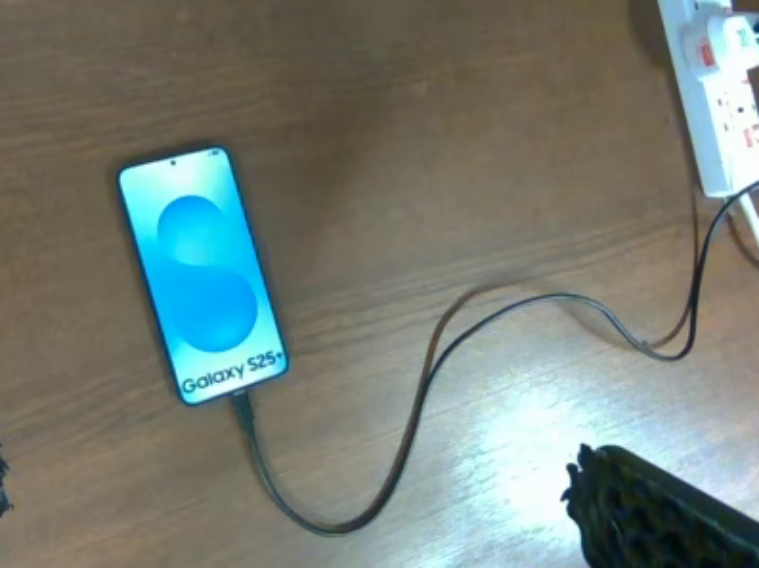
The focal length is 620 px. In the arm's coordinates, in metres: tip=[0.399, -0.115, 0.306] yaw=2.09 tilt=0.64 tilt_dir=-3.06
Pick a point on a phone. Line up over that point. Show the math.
Phone: at (215, 316)
Spot straight below the gripper: (144, 361)
Offset right in the picture ≈ 0.043 m
Offset up in the picture ≈ 0.029 m
Picture right, in the arm's axes = (cos(yaw), sin(yaw)) = (cos(2.09), sin(2.09)) = (-0.496, 0.868)
Picture up, in the arm's axes = (-sin(yaw), cos(yaw)) = (-0.868, -0.496)
Move = offset right * picture right + offset up * picture up = 0.043 * (-0.496, 0.868) + 0.029 * (-0.868, -0.496) = (-0.046, 0.023) m
Goal = tip + move = (0.399, -0.115) + (-0.046, 0.023) = (0.353, -0.092) m
Length of the move = sqrt((-0.046)^2 + 0.023^2) = 0.051 m
Already lined up (within 0.02 m)? 0.051 >= 0.02, so no
